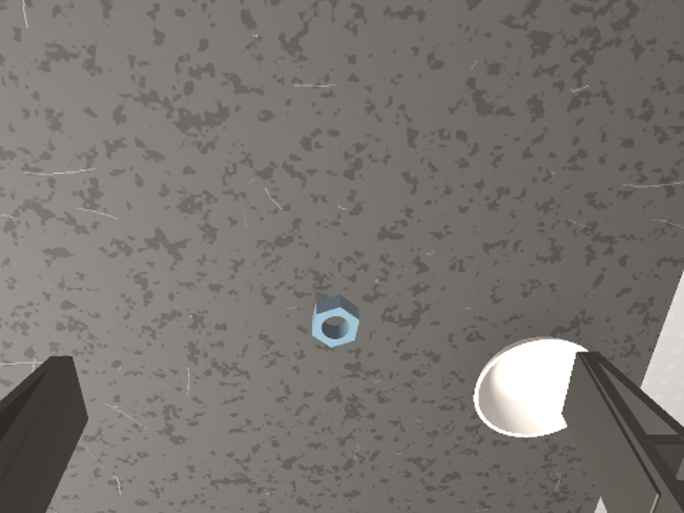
**The nut seen at (335, 331) is less than 33 inches from camera, true?**
yep

**the depth at the point at (492, 29)?**
14.6 inches

**Guess how far the bowl seen at (526, 386) is from the lens.**
20.0 inches

**Give me the depth of the point at (633, 166).**
16.5 inches

**What's the depth to the point at (485, 100)?**
15.5 inches

**What depth does the camera see the point at (205, 317) at?**
18.3 inches

**Could you work out the distance between the bowl seen at (526, 386) and the point at (532, 171)?**
7.4 inches

**Along the viewing direction, how far away is the point at (532, 171)?**
16.5 inches

